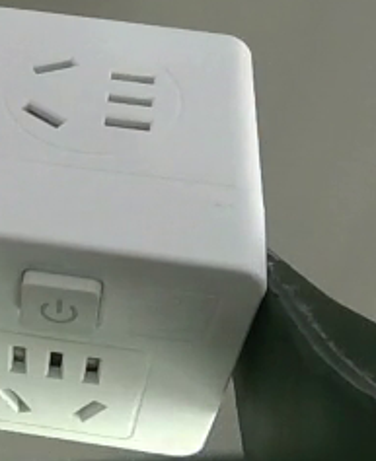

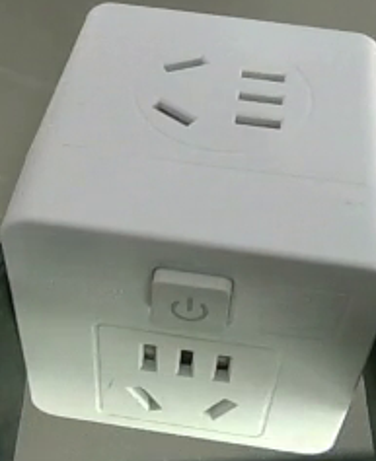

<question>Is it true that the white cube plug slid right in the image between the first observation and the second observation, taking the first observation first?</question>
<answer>Yes.</answer>
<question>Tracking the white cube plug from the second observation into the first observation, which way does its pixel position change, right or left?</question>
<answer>Left.</answer>
